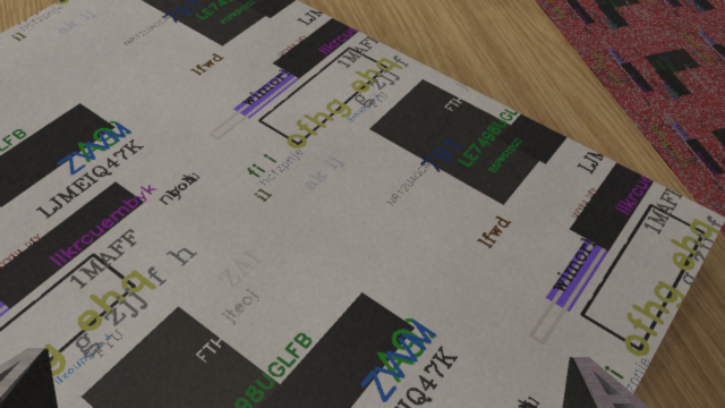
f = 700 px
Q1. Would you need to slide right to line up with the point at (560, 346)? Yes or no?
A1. Yes.

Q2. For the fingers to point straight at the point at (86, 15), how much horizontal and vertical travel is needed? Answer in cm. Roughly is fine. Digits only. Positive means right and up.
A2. -10, 5

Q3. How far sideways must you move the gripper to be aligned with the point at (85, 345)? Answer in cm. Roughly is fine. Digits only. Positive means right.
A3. -6

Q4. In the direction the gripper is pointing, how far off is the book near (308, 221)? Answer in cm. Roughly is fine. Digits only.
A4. 8

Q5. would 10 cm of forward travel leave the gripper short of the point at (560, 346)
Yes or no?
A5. No.

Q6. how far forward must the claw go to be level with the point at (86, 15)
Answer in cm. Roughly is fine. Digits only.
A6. 16

